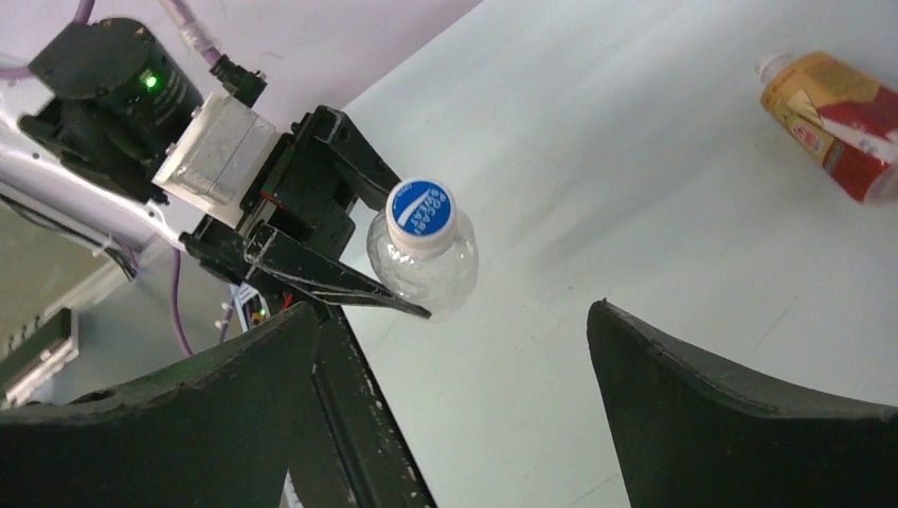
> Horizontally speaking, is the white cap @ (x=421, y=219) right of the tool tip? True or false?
false
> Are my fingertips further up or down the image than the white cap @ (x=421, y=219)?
down
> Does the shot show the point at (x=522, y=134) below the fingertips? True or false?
false
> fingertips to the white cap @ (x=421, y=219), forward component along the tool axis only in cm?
4.9
